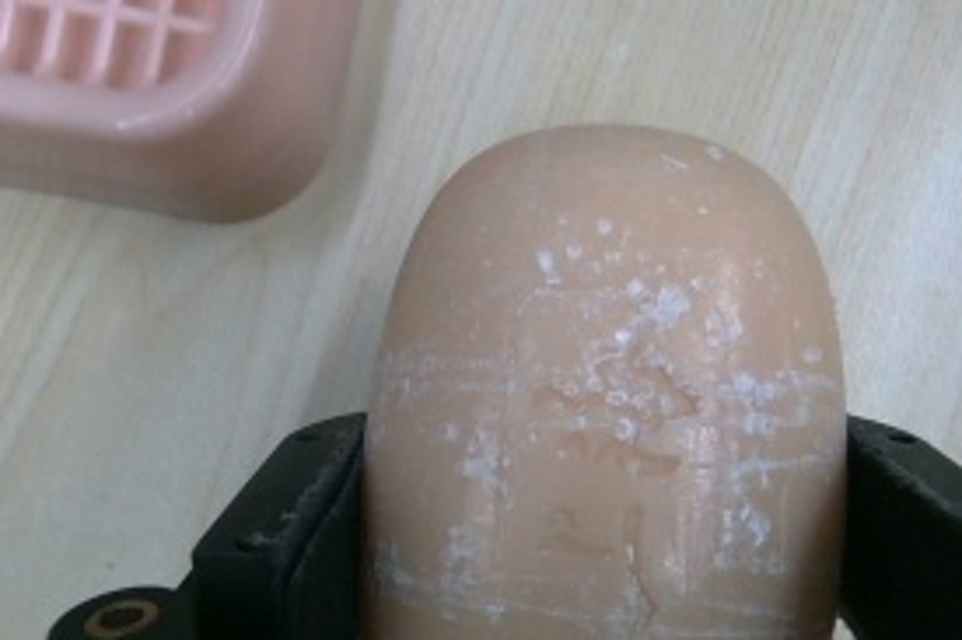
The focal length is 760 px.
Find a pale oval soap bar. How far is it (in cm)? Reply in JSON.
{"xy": [606, 477], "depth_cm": 7.3}
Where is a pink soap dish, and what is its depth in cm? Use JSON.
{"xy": [145, 103], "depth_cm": 10.6}
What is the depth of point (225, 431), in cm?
13.8
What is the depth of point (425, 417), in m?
0.078
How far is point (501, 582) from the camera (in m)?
0.073
